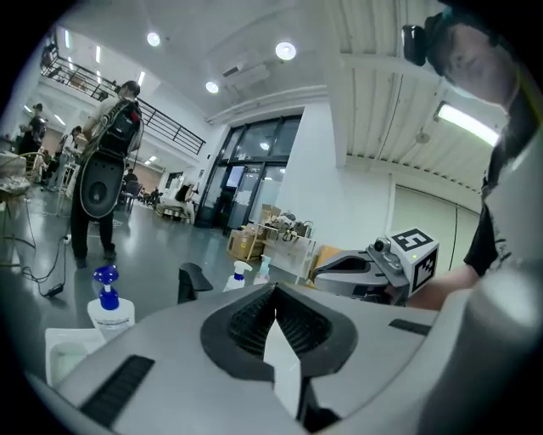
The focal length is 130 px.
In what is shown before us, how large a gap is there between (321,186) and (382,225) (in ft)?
4.51

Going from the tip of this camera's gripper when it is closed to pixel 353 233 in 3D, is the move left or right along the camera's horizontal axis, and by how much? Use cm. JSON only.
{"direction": "right", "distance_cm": 144.9}

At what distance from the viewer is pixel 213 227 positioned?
4171mm

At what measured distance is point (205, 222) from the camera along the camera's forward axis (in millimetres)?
4014

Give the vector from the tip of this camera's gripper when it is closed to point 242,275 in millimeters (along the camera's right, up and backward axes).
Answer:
(-93, -99, -224)

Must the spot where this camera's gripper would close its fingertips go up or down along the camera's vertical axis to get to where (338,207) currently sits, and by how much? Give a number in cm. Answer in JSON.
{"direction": "up", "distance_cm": 29.5}

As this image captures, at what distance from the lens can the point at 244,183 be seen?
3.90m

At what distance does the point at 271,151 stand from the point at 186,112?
4521mm

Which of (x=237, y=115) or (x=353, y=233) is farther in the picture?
(x=237, y=115)

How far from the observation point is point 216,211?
13.839 ft

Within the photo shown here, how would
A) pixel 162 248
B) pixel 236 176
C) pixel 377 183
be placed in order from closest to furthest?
pixel 162 248 < pixel 377 183 < pixel 236 176

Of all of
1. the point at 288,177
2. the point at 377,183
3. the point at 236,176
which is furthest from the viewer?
the point at 236,176

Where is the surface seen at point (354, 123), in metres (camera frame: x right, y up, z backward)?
(1.229, 1.470, -1.488)

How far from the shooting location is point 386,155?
1756 mm

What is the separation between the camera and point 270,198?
340.8 cm

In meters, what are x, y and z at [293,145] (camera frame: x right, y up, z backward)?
(0.524, 1.884, -2.958)

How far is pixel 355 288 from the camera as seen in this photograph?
147mm

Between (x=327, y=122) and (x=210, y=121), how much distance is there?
5.28 m

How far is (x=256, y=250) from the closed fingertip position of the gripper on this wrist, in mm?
2483

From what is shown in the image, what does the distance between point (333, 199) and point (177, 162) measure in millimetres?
6538

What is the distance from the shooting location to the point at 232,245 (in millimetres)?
2354

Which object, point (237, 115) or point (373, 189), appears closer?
point (373, 189)

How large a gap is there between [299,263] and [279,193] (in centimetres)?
159.6

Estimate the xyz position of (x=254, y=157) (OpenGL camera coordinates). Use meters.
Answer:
(-0.601, 1.979, -3.794)

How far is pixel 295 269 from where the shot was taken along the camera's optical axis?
229.4 cm

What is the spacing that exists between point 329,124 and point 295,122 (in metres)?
1.35
